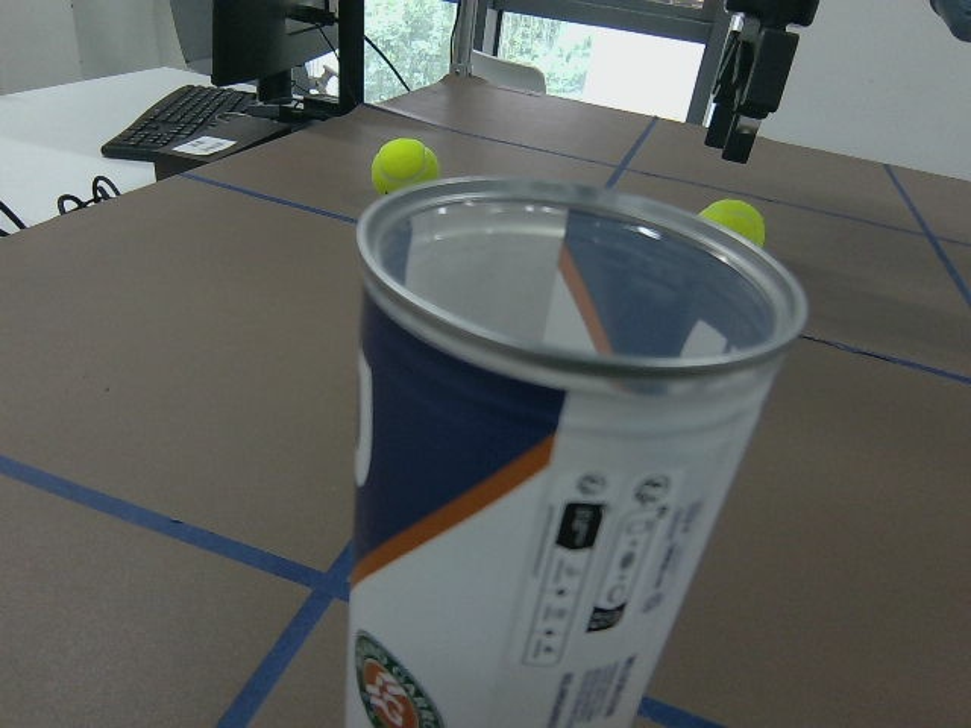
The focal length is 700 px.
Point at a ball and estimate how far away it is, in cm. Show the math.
Location: (402, 163)
Edge pixels: (372, 171), (433, 153)
Size in pixels = √((433 - 372)² + (171 - 153)²) = 64 px
Actual size ≈ 6.5 cm
Depth = focal length × actual size / size in pixels = 700 × 6.5 / 64 = 71.1 cm
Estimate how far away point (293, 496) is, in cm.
36.1
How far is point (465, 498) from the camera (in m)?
0.113
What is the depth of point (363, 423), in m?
0.128
